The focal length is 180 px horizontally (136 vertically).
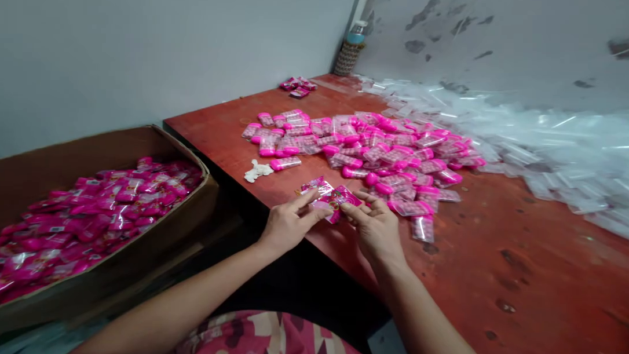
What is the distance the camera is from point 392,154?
16.98 inches

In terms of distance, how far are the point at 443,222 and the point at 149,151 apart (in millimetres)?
805

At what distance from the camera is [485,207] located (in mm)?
468

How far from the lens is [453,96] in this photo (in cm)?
72.6

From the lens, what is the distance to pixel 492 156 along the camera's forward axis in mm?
565

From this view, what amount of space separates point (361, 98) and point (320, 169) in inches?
20.55

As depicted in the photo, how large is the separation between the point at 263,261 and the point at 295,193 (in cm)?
18.0

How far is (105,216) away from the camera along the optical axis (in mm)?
375

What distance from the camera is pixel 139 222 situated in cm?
39.6

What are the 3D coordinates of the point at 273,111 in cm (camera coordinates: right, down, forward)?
(-14.1, -29.2, 57.5)

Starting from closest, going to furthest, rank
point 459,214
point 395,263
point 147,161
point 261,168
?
point 395,263 < point 261,168 < point 459,214 < point 147,161

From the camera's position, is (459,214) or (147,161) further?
(147,161)

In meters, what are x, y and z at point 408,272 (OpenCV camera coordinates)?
(0.111, 0.153, 0.246)

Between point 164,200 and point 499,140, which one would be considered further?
point 499,140

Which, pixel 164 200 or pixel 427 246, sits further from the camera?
pixel 164 200

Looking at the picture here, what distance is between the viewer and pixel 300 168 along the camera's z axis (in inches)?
17.01

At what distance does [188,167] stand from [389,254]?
0.60 metres

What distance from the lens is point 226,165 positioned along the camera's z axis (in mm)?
403

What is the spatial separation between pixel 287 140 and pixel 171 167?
401 millimetres

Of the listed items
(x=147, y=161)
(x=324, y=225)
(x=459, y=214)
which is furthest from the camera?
(x=147, y=161)

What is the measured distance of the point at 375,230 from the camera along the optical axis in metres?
0.27

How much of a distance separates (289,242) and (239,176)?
22.2 cm

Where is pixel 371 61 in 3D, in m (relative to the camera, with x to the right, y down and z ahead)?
(0.257, -0.698, 0.803)
